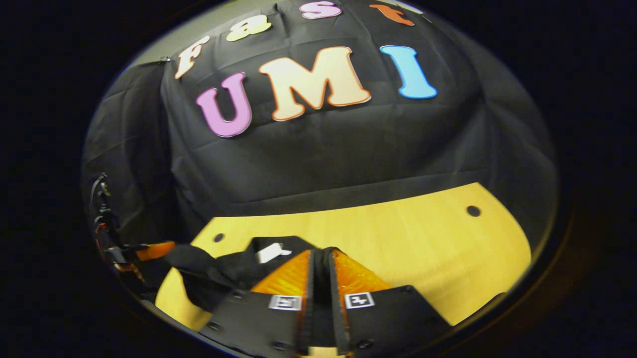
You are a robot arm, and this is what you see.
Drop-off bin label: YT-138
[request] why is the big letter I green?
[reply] The big letter I is actually blue, not green.
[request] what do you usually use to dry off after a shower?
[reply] A towel
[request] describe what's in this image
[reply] A fisheye view from a gripper with orange fingers over a light wood table, with colorful letters on a black cloth backdrop behind it.
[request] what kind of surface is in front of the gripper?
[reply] It's a light yellowish wooden tabletop.
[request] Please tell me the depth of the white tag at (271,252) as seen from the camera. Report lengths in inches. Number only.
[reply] 15.7
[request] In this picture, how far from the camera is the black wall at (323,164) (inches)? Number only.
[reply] 25.2
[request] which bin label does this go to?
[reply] YT-138
